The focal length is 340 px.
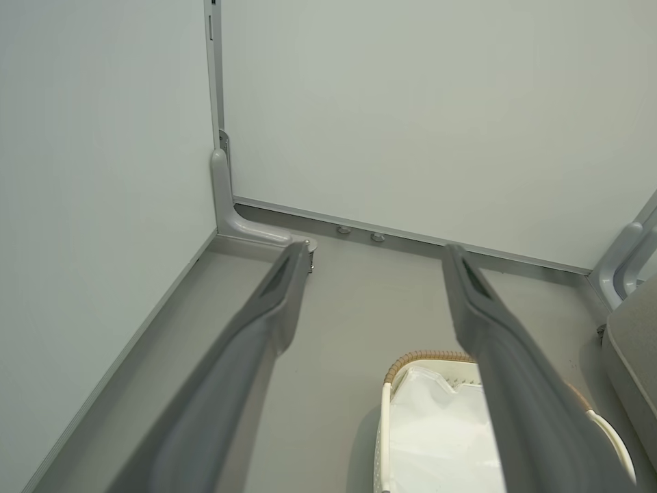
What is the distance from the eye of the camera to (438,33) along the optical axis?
60.0cm

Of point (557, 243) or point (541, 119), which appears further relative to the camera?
point (557, 243)

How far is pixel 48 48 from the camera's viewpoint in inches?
12.17

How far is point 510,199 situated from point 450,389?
483mm

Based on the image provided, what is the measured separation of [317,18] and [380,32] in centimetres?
11.9

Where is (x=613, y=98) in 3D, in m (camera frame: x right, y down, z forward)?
(0.562, -0.297, 0.592)

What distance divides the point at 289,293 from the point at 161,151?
1.645 ft

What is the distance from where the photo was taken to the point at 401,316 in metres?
0.737

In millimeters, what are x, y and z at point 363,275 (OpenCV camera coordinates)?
(89, 73, 834)

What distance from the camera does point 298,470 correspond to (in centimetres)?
48.0

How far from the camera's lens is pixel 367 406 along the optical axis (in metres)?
0.567

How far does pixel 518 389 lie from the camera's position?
0.068 meters

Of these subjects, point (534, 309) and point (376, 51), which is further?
point (534, 309)

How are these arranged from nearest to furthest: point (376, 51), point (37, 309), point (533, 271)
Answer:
point (37, 309)
point (376, 51)
point (533, 271)

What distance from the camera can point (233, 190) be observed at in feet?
2.889

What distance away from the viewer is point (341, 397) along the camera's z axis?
1.894ft

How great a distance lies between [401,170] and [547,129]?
1.039 ft

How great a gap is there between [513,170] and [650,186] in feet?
1.049

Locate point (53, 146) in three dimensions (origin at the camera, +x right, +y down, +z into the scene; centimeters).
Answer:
(-26.0, -9.5, 33.7)

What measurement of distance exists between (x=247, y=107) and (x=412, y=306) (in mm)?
577

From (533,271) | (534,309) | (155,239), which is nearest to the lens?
(155,239)

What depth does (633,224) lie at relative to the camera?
0.714 m

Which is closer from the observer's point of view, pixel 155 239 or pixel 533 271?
pixel 155 239
